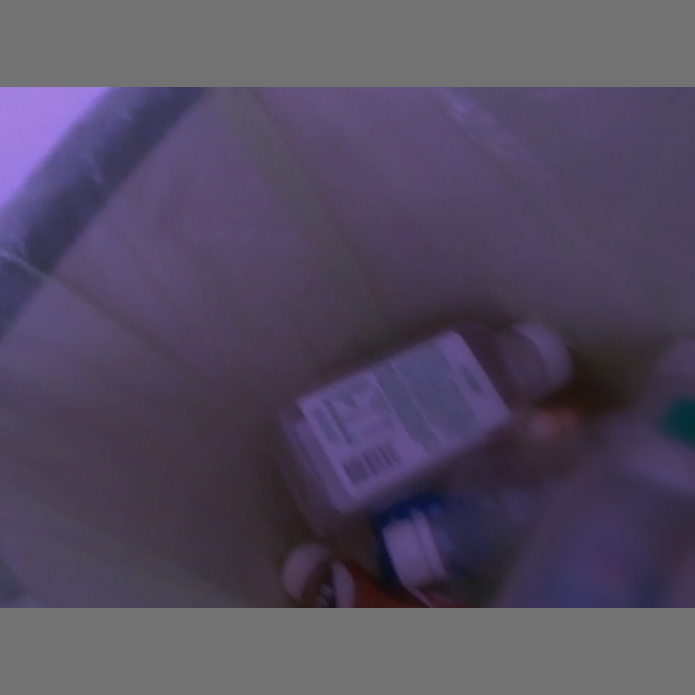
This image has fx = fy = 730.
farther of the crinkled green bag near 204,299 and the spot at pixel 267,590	spot at pixel 267,590
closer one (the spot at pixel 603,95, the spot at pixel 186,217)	spot at pixel 603,95
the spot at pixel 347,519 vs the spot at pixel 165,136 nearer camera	spot at pixel 165,136
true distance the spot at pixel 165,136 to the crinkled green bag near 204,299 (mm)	70
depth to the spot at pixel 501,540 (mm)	338
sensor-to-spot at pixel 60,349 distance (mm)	256
